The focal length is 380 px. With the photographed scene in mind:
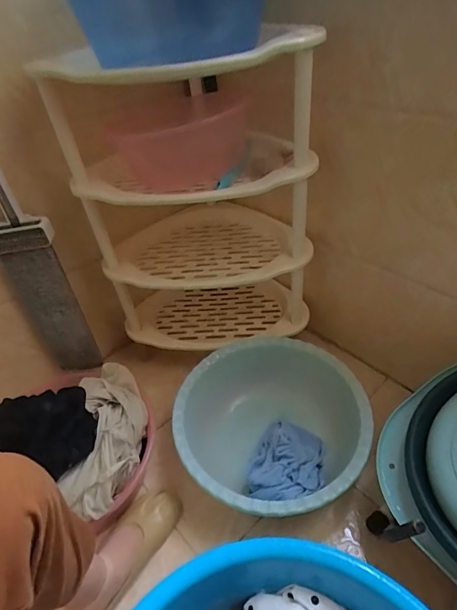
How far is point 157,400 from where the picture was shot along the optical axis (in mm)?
949

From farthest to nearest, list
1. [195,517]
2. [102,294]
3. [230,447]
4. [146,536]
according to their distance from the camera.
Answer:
[102,294], [230,447], [195,517], [146,536]

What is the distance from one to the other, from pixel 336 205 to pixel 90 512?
2.386 feet

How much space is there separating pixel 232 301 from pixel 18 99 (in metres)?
0.649

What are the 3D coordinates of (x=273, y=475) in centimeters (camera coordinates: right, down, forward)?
(8.0, 30.6, 68.8)

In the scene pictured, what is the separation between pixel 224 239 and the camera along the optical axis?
0.946 m

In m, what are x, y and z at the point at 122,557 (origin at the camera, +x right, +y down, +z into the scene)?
(-0.173, 0.413, 0.626)

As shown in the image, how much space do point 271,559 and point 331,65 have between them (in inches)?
28.92

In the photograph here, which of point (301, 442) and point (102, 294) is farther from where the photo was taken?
point (102, 294)

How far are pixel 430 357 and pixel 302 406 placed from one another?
29.1cm

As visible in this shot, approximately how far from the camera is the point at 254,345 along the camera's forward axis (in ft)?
2.862

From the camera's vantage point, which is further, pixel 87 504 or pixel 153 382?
pixel 153 382

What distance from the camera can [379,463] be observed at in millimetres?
634

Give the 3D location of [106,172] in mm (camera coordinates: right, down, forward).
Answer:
(-237, -259, 747)

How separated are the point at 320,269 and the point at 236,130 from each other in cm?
40.3

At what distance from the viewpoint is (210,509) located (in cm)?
75.7

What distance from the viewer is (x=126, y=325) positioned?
3.206 ft

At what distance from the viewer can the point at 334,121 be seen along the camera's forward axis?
681 millimetres

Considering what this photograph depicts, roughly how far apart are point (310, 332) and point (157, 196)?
1.898 feet

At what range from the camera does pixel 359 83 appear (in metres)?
0.626

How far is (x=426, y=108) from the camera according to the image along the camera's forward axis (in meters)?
0.611

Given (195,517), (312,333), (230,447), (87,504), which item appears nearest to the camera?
(87,504)

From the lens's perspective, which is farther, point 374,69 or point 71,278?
point 71,278
